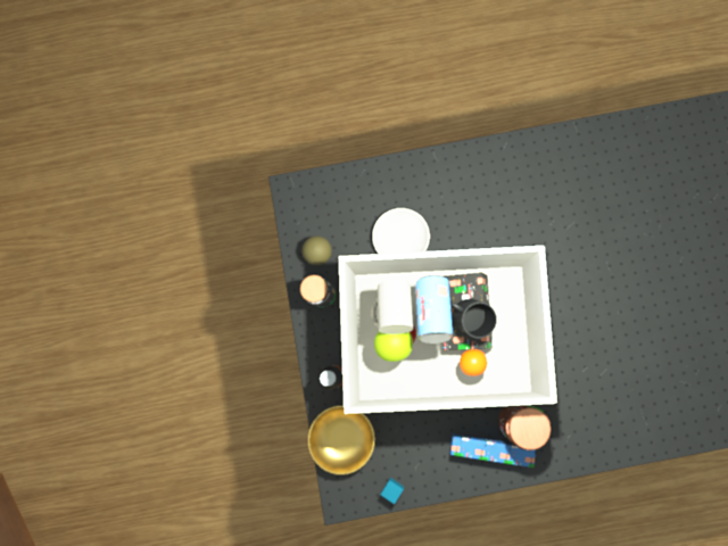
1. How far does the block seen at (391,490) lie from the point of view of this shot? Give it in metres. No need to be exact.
1.3 m
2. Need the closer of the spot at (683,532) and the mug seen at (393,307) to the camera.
the mug seen at (393,307)
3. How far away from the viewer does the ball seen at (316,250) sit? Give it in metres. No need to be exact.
1.4 m
